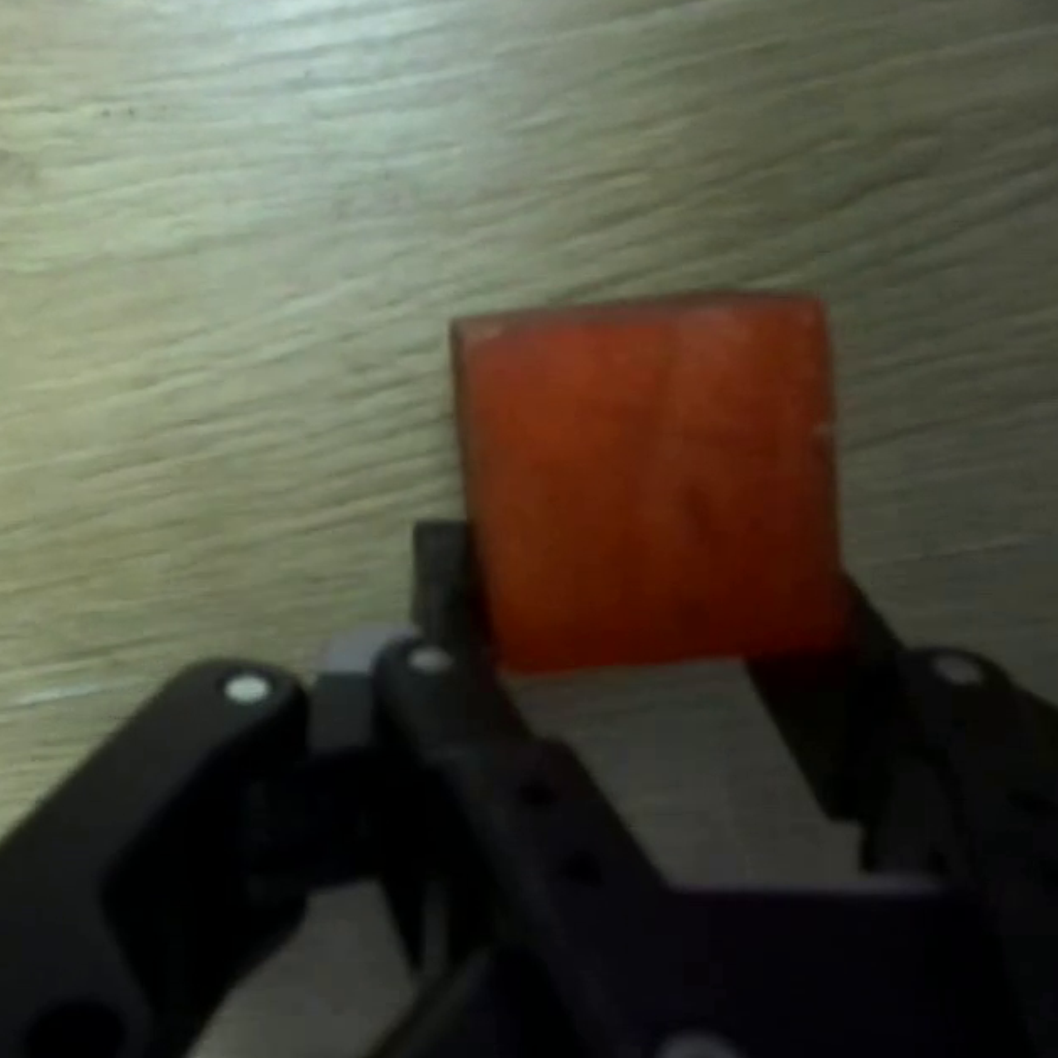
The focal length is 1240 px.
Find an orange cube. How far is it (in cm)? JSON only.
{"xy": [654, 474], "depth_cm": 13.9}
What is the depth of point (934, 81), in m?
0.179
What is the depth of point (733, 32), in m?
0.178
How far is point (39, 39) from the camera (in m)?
0.178
